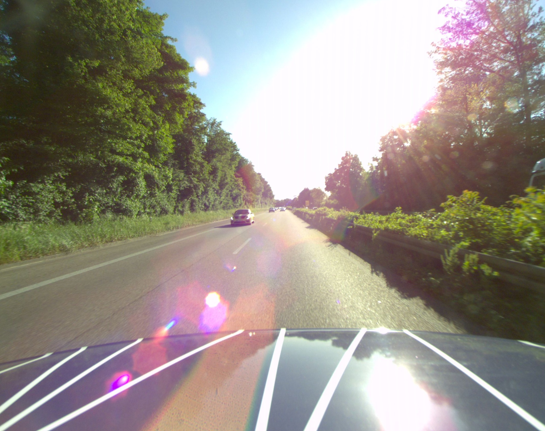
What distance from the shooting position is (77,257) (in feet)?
32.3

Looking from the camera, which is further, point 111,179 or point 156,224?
point 111,179

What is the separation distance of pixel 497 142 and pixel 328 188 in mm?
53983

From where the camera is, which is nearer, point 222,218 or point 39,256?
point 39,256

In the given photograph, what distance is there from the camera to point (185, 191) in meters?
29.8

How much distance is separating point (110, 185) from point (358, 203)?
51626mm

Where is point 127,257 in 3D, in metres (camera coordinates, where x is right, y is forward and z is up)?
(-5.31, 9.09, -1.53)

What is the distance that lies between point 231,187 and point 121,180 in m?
37.1

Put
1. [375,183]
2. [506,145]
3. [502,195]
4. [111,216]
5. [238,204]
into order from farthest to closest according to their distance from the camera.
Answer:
[238,204], [375,183], [506,145], [502,195], [111,216]

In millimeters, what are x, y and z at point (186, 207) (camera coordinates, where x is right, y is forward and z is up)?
(-10466, 30071, 1032)

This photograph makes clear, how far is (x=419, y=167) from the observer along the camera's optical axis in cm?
3189

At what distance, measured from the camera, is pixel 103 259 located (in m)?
9.01

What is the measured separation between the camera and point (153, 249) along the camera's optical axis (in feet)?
34.8

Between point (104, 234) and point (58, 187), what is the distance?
4176 mm

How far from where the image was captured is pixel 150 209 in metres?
22.3

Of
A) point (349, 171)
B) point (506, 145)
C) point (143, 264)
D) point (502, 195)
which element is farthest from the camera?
point (349, 171)

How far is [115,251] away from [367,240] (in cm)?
1040

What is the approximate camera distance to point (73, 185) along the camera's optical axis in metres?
14.7

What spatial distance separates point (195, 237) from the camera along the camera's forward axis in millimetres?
14026

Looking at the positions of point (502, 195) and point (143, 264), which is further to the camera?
point (502, 195)

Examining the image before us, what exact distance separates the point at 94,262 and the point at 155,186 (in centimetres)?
1528

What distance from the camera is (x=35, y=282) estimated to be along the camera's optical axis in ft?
20.7

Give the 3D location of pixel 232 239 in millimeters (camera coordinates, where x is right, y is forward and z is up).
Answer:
(-2059, 12838, -1270)
